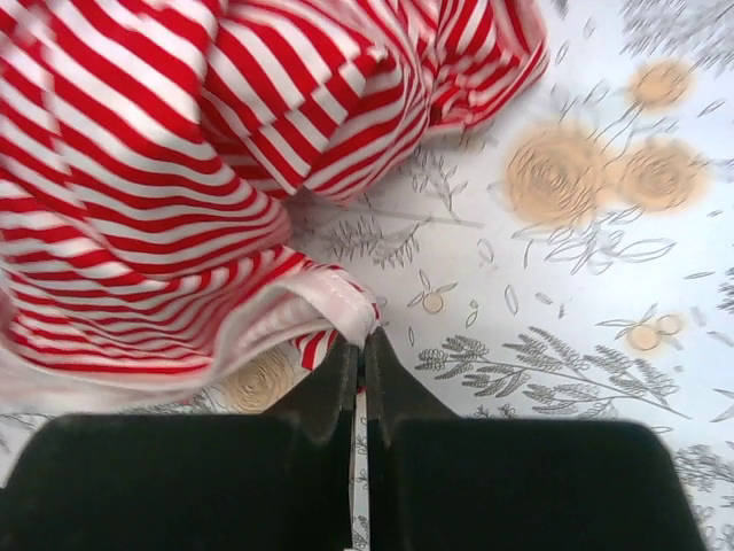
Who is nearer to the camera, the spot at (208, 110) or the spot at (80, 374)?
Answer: spot at (208, 110)
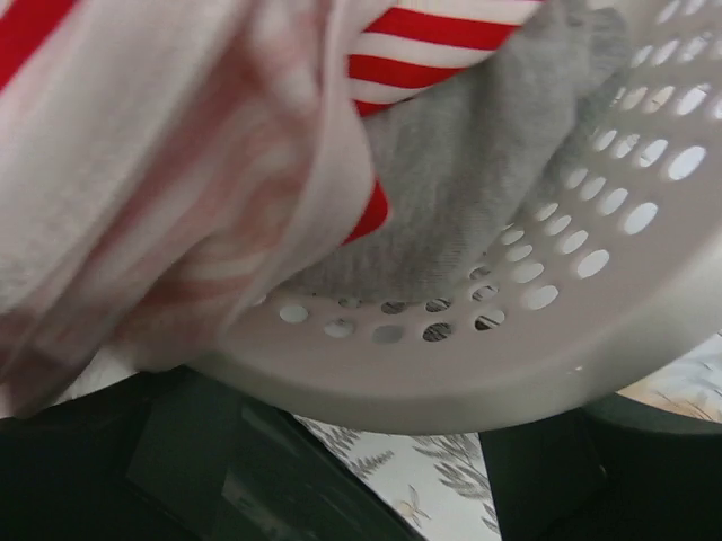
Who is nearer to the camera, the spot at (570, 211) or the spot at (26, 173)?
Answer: spot at (26, 173)
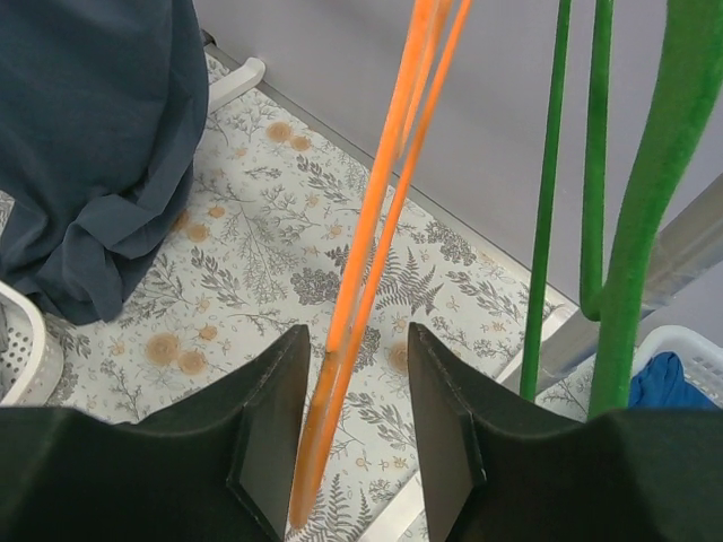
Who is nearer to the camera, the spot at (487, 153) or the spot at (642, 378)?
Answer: spot at (642, 378)
